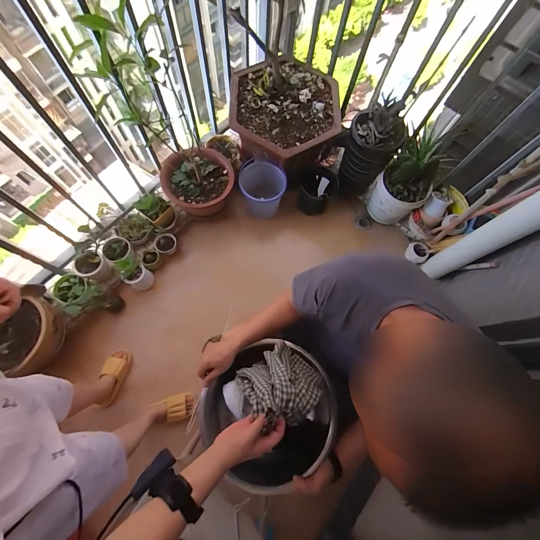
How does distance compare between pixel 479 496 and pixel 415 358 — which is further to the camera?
pixel 415 358

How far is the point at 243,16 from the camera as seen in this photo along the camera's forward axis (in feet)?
3.397

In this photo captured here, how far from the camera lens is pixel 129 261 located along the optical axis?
1.114 m

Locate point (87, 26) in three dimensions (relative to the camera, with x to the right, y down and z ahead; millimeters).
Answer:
(-465, -623, 701)

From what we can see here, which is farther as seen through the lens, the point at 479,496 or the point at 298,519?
the point at 298,519

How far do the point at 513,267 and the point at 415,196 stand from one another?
475mm

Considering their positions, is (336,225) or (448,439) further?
(336,225)

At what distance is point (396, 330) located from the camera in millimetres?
498

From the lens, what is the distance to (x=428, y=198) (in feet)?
4.047

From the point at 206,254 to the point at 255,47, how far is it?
3.023ft

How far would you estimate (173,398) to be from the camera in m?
1.117

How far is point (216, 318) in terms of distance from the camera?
1.333 metres

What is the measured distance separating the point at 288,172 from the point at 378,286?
0.882 metres

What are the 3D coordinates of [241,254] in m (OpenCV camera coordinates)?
(-0.149, -0.078, 1.417)

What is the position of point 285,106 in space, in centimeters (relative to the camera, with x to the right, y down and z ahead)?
(6.5, -68.7, 115.3)

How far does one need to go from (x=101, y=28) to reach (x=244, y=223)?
0.849 metres

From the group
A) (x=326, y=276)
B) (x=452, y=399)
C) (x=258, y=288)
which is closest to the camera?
(x=452, y=399)

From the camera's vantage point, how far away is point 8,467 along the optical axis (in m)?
0.345

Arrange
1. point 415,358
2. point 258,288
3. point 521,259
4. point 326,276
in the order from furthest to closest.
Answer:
point 258,288, point 521,259, point 326,276, point 415,358

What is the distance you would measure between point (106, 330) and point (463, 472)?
1286mm

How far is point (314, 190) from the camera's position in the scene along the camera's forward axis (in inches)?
57.88

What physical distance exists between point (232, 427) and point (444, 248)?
1.200 meters

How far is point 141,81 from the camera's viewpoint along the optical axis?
906 millimetres
